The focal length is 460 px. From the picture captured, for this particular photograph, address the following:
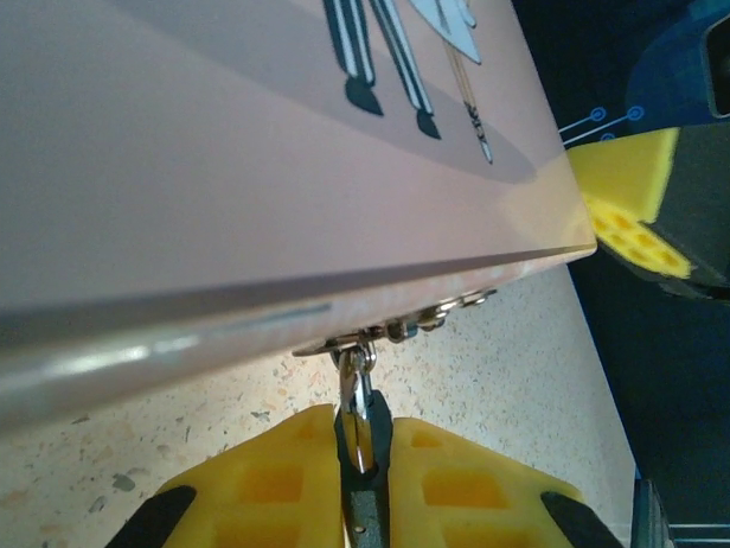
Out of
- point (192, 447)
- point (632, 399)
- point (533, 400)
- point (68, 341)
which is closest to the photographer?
point (68, 341)

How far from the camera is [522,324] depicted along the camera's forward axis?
35.4cm

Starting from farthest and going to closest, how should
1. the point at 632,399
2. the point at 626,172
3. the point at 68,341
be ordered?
the point at 632,399 > the point at 626,172 > the point at 68,341

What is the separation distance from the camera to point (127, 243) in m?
0.036

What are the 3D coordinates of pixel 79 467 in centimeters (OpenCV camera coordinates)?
(-5.6, 3.8, 9.0)

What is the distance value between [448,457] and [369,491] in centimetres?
1.3

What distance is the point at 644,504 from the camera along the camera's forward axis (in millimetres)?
539

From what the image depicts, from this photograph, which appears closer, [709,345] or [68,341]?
[68,341]

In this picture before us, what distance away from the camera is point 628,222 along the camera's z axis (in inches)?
6.78

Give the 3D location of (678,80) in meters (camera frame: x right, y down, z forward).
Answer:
(0.380, -0.235, 0.555)

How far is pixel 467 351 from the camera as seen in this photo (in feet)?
0.842

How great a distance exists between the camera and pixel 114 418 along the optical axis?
9.8 cm

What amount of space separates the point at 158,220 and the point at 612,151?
17.9 centimetres

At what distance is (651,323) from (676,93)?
28.6cm

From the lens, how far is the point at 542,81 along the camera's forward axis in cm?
63.8

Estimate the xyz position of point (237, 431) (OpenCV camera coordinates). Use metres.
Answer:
(-0.034, 0.041, 0.122)

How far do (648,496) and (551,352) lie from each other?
0.331 m

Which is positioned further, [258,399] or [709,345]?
[709,345]

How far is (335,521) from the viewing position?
0.190ft

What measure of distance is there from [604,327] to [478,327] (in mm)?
426

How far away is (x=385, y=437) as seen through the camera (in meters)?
0.077

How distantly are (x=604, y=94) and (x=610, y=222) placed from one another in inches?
20.25

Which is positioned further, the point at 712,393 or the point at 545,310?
the point at 712,393
